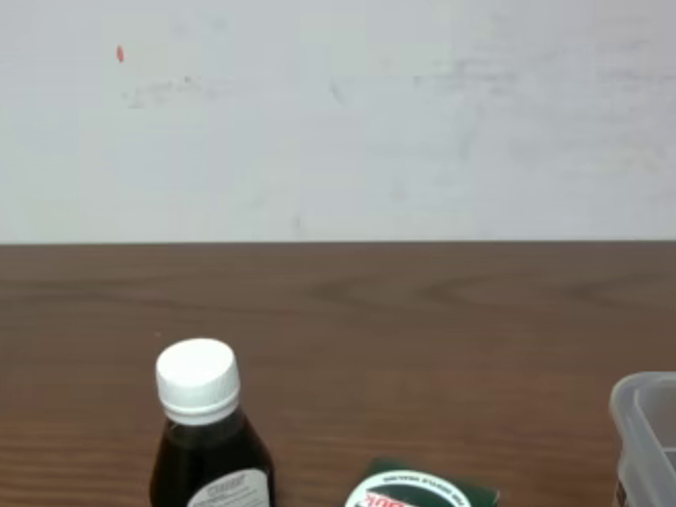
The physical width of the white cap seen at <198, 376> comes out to 3 centimeters.
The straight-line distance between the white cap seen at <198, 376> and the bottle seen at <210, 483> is 4 centimeters.
